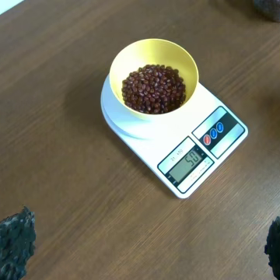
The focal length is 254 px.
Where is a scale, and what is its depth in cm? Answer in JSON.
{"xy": [226, 140], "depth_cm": 38.2}
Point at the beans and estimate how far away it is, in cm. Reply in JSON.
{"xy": [154, 88], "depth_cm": 37.1}
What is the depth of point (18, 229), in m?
0.084
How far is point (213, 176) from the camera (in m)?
0.381
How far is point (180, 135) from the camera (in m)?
0.377
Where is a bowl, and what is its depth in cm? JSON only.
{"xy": [121, 64], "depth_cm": 36.2}
